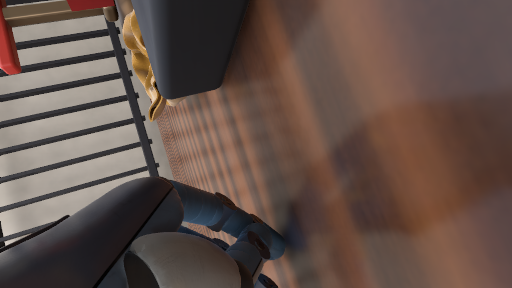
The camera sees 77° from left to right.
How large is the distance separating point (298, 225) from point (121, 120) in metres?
2.353

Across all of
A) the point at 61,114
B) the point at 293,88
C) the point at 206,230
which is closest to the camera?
the point at 293,88

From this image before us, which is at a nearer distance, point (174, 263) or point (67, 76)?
point (174, 263)

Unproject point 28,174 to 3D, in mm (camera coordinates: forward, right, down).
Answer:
(2070, -1455, 195)

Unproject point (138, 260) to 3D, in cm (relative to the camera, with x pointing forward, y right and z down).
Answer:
(7.6, -2.8, 2.7)

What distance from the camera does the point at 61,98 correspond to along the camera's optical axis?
239.7 centimetres

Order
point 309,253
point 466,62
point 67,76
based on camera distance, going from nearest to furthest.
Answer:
point 466,62, point 309,253, point 67,76

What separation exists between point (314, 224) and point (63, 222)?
0.274 feet

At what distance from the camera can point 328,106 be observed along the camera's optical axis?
0.092 m

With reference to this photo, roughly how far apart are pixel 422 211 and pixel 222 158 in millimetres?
197

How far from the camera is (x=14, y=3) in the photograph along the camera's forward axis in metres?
2.340

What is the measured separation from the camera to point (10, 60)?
0.317 metres

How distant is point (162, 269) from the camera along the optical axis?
7.5 cm

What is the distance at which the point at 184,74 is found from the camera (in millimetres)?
159

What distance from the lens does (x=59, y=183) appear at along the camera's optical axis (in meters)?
2.257

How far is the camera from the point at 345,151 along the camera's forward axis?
0.091 m

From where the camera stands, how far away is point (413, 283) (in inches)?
3.09

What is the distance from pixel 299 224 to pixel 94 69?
2.756m

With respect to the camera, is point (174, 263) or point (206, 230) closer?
point (174, 263)

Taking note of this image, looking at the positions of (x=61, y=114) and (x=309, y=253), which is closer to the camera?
(x=309, y=253)

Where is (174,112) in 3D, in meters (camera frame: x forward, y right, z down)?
(0.521, -0.131, -0.051)

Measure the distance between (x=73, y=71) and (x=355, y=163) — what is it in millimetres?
2824

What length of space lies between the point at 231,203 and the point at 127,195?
0.215 feet
